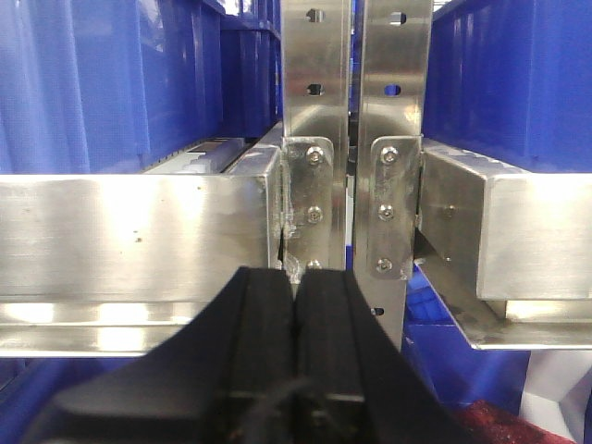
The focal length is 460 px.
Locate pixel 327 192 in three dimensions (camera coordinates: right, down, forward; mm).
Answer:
(34, -7, 365)

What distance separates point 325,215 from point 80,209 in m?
0.191

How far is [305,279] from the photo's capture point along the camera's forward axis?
0.344 ft

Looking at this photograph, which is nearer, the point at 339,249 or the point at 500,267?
the point at 500,267

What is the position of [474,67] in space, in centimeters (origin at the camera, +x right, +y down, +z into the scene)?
(18.1, -12.9, 44.1)

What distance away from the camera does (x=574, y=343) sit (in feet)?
0.871

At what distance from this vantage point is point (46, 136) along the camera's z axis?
27.2 centimetres

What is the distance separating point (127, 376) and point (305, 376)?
28 millimetres

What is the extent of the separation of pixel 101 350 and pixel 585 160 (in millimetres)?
326

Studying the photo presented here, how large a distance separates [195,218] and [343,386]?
17.3 centimetres

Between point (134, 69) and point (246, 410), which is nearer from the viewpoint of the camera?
point (246, 410)

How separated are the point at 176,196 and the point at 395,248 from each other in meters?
0.216

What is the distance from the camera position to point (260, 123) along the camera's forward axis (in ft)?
2.517

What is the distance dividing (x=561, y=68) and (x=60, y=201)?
0.353 metres

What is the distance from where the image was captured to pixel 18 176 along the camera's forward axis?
0.235m

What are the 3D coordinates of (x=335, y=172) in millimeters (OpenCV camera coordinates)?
(40, -23, 362)

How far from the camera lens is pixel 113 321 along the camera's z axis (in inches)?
9.98

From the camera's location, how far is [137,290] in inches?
9.52

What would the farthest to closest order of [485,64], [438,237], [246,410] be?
[485,64]
[438,237]
[246,410]

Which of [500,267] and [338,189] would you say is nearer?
[500,267]

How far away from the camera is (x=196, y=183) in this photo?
0.750 feet

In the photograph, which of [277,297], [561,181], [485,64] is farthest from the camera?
[485,64]

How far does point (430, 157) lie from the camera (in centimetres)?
33.7
